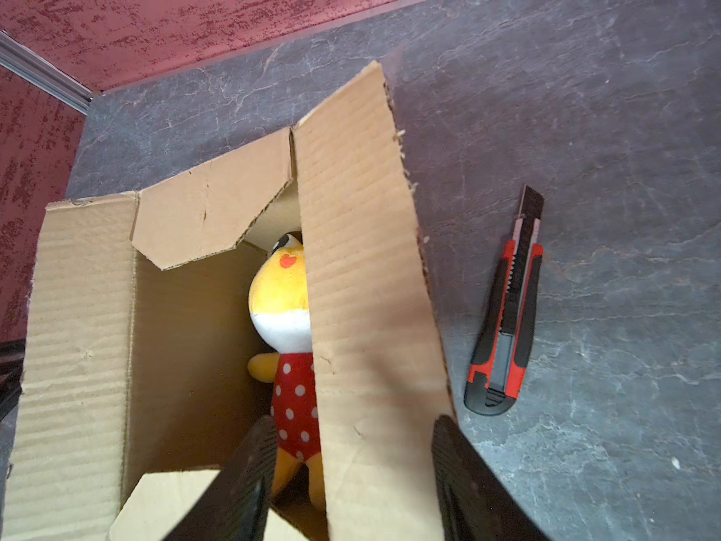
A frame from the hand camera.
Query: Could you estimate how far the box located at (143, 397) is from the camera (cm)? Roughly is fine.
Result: Around 19cm
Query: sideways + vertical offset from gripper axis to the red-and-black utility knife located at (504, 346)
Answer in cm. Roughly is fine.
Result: Right: 13cm / down: 8cm
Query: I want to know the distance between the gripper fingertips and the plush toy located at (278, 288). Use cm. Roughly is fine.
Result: Around 14cm
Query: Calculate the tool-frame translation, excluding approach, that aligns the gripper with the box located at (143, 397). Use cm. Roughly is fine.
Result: Left: 12cm / down: 7cm
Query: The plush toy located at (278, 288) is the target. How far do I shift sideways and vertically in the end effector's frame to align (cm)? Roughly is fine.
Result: Left: 5cm / down: 3cm
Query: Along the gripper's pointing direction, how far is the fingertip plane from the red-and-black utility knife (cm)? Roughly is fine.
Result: Around 13cm
